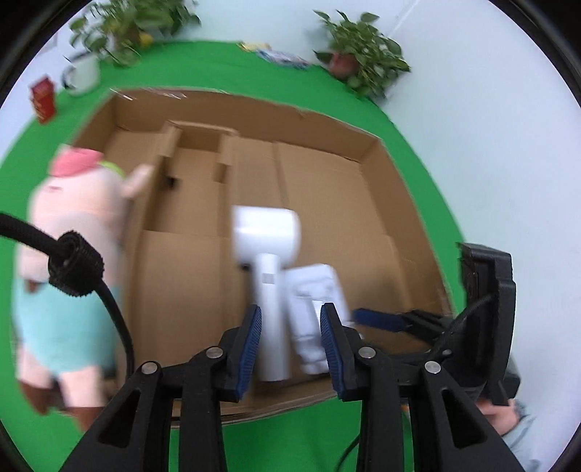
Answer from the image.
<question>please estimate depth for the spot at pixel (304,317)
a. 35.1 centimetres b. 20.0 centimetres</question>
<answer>b</answer>
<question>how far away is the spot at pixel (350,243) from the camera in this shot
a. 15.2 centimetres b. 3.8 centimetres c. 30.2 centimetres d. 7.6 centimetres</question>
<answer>c</answer>
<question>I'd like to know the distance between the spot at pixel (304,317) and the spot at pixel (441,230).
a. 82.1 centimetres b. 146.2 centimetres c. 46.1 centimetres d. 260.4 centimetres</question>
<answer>c</answer>
